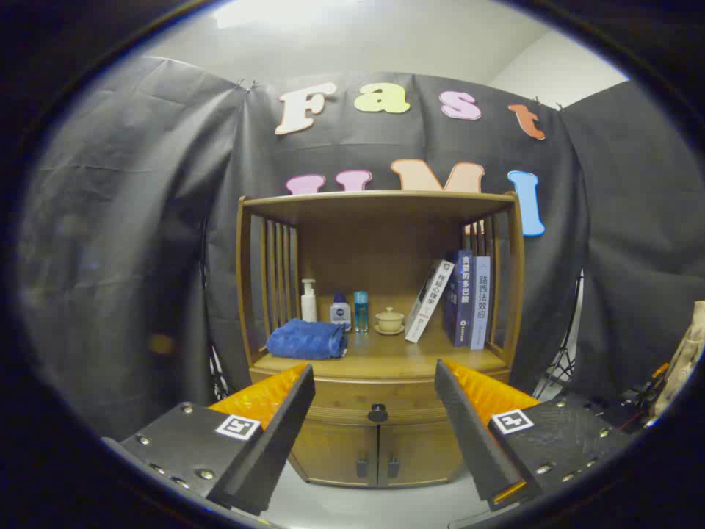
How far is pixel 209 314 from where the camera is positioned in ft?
2.50

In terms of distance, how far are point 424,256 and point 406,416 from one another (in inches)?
21.18

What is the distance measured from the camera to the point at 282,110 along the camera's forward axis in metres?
0.84

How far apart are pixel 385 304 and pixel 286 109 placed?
3.436 feet

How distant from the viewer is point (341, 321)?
69.5cm

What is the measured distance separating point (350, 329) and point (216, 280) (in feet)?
1.71

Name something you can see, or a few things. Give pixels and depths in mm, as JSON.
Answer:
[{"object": "short white bottle", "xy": [340, 308], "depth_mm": 694}, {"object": "white pump bottle", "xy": [308, 300], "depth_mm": 692}, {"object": "wooden cabinet", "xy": [377, 308], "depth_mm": 758}, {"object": "countertop", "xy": [384, 360], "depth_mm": 483}]

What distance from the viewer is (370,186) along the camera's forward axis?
80.3 centimetres

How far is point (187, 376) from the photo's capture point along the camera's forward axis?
0.64 meters

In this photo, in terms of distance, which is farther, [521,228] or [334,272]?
[334,272]

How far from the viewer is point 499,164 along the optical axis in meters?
0.75

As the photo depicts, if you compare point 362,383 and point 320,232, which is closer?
point 362,383

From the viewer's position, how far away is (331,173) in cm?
81.9

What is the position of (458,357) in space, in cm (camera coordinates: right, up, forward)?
(23.3, -23.7, 46.1)

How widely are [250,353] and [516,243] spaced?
1.936 feet

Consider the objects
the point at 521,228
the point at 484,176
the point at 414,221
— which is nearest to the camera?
the point at 521,228

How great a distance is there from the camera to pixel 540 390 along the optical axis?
0.82 metres

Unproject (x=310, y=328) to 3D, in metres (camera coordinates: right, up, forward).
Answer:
(-0.104, -0.176, 0.555)
